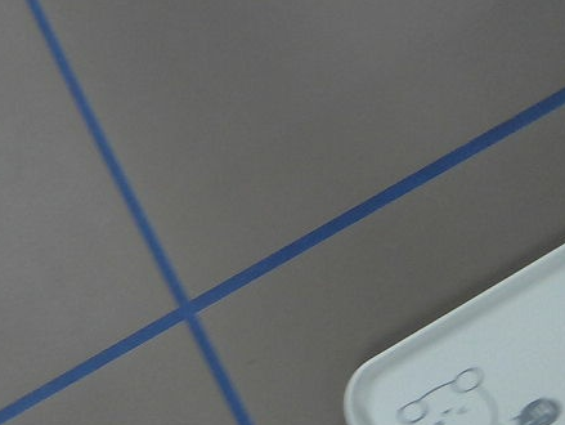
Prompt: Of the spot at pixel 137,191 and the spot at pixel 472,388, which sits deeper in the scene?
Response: the spot at pixel 137,191

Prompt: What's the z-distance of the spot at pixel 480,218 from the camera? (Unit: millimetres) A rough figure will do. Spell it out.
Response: three hundred ninety-nine millimetres

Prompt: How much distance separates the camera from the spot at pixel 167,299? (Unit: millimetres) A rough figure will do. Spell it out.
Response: four hundred thirty-seven millimetres

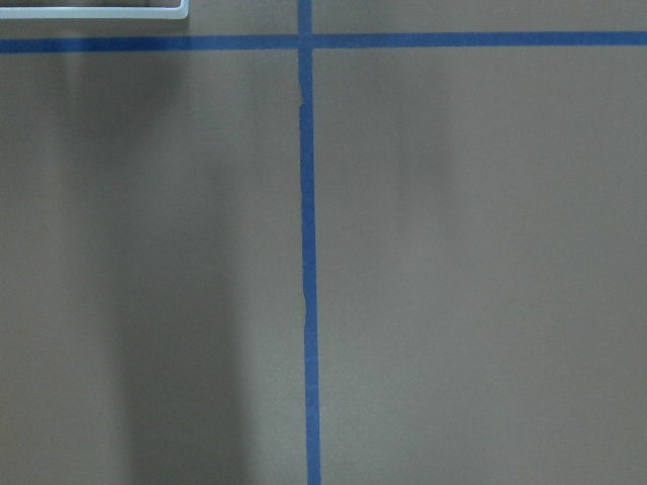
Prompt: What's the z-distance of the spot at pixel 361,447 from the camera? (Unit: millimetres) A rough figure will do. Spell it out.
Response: three hundred forty-six millimetres

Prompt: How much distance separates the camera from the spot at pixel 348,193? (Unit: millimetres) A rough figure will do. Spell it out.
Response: three hundred thirty-seven millimetres

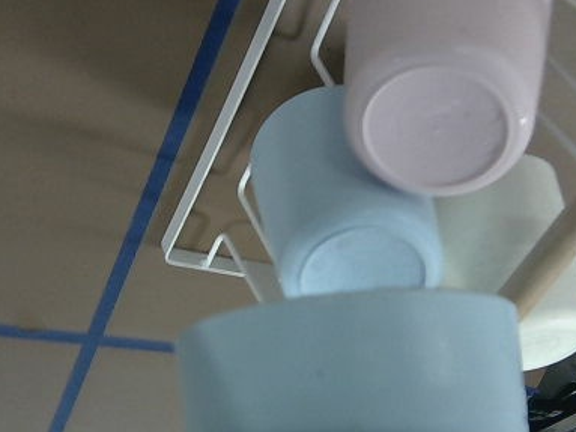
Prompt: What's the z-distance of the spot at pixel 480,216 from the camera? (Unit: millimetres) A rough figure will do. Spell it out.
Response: three hundred five millimetres

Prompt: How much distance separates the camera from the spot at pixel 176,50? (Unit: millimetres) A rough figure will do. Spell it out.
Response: three hundred forty-two millimetres

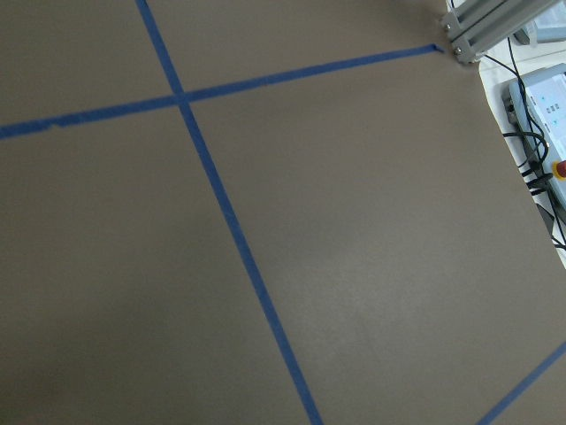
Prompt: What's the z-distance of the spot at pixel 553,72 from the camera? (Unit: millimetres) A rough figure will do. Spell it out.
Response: seven hundred eighty-two millimetres

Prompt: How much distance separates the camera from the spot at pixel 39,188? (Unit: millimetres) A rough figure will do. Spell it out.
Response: two hundred ninety-three millimetres

